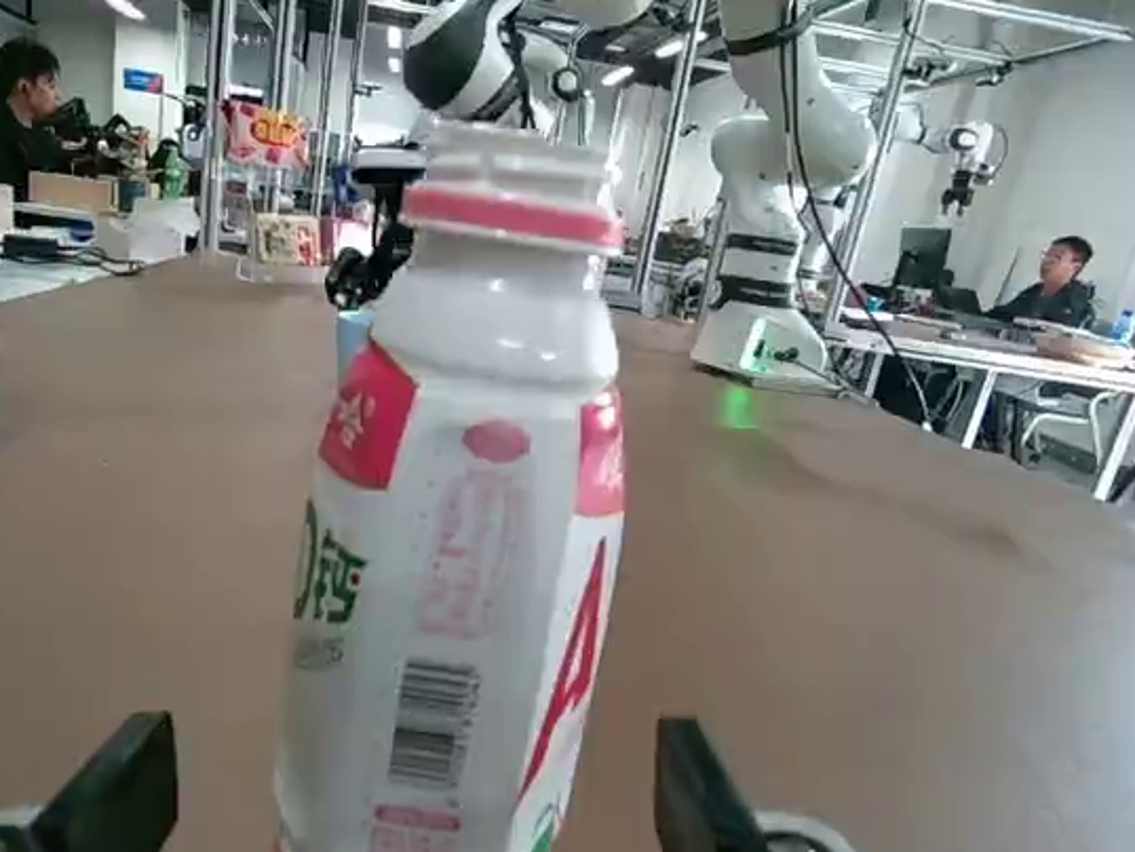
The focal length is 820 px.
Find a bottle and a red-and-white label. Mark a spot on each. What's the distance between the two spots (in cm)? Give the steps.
Bottle: at (467, 490), depth ≈ 13.5 cm
Red-and-white label: at (368, 418), depth ≈ 14.1 cm
Offset across the image ≈ 2.1 cm
Depth offset = 14.1 - 13.5 = 0.6 cm
Total distance = sqrt(offset across the image^2 + depth offset^2) = sqrt(2.1^2 + 0.6^2) = 2.2 cm
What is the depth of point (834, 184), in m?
1.146
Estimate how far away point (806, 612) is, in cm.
45.2
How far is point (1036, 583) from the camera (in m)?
0.554
